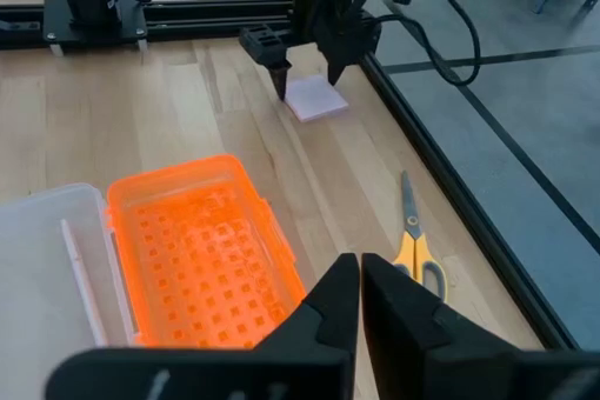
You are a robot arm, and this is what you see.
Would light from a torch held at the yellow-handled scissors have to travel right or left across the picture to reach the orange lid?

Left.

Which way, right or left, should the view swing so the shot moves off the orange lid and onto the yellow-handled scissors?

Right.

